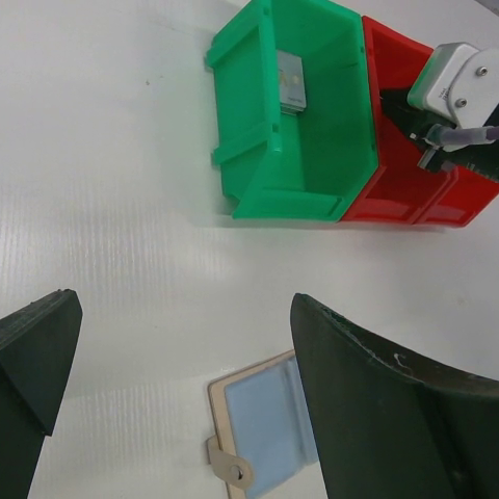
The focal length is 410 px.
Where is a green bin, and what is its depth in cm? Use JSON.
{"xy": [301, 165], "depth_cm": 40.3}
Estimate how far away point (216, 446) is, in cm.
32.2
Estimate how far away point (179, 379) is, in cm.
31.3
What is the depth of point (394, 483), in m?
0.07
